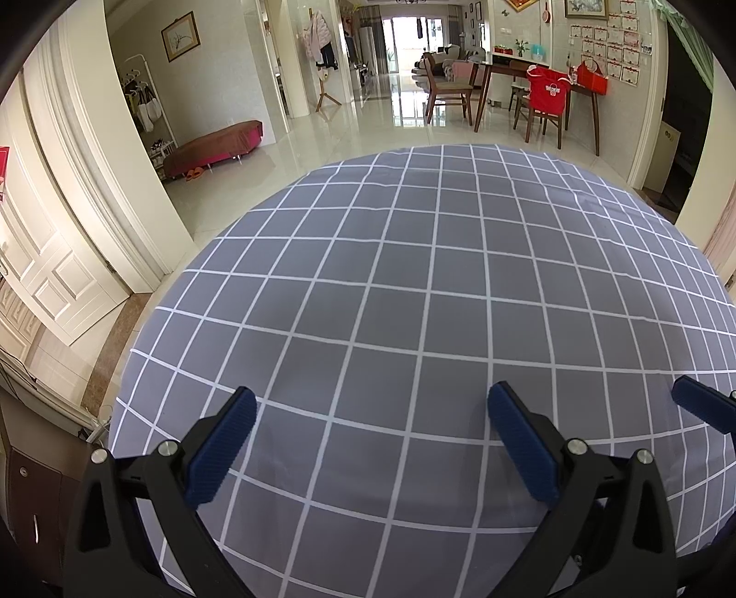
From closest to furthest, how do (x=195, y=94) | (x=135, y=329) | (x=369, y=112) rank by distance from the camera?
(x=135, y=329) → (x=195, y=94) → (x=369, y=112)

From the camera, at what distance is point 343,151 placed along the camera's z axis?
1966mm

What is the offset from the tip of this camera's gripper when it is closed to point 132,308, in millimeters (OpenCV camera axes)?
(-1321, -25, 1023)

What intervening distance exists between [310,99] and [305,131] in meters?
1.103

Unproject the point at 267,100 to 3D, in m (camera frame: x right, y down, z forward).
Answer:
(-1.009, -1.997, 2.073)

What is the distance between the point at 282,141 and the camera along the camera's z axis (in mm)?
2421

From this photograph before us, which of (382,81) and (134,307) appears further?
(382,81)

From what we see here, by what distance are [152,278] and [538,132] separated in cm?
348.2

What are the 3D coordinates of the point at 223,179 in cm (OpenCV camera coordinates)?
(-127.3, -110.1, 203.2)

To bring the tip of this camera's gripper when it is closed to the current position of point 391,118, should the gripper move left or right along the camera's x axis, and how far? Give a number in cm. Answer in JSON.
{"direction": "right", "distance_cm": 21.5}

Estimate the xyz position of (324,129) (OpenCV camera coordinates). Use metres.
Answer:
(-0.477, -1.835, 2.490)

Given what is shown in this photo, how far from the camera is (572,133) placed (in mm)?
2170

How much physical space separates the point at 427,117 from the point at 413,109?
0.490m

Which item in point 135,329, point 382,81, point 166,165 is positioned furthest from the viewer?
point 382,81

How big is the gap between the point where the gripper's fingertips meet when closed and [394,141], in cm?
231.7

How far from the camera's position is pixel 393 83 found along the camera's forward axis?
3.646 m

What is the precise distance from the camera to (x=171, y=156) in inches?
84.30

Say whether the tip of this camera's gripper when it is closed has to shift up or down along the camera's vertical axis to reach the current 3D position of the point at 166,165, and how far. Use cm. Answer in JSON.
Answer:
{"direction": "up", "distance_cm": 156.7}

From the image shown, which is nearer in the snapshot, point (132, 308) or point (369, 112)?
point (132, 308)

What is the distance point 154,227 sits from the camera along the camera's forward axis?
1.116 meters

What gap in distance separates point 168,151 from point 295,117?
5.656 ft

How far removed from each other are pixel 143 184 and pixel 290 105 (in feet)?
9.244

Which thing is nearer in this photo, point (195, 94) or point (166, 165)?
point (195, 94)

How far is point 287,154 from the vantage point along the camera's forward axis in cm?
211.4

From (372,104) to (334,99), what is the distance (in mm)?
597

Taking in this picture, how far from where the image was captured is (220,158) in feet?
7.289

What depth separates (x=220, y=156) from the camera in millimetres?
2203
